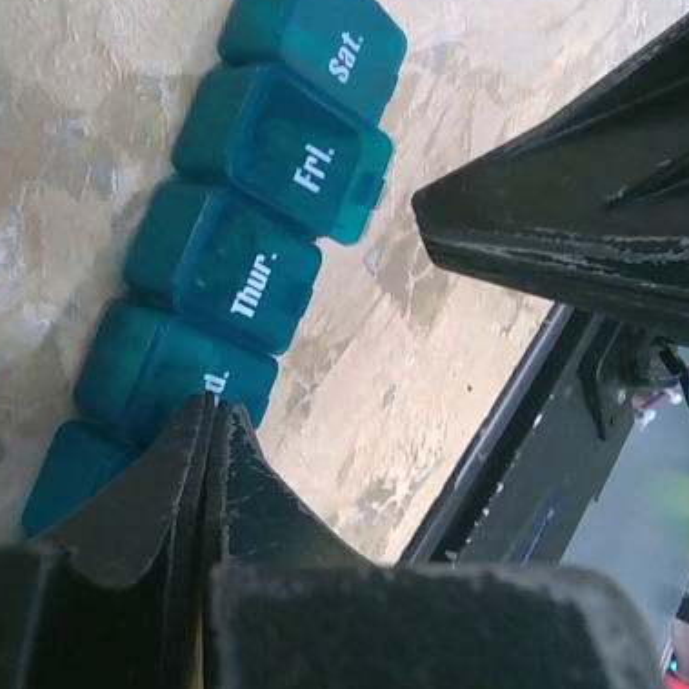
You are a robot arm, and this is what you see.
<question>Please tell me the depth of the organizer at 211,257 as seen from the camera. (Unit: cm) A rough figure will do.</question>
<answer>15 cm</answer>
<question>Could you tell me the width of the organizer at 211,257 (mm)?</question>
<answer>28 mm</answer>
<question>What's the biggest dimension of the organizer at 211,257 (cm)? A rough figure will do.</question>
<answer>4 cm</answer>
